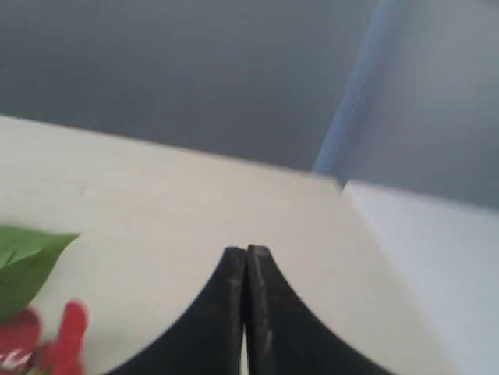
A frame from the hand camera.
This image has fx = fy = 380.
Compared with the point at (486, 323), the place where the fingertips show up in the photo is higher.
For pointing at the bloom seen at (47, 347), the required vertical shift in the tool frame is down.
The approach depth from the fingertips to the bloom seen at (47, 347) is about 5.5 in.
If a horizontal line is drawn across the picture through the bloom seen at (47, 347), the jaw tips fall above it.
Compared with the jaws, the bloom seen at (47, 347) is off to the left.
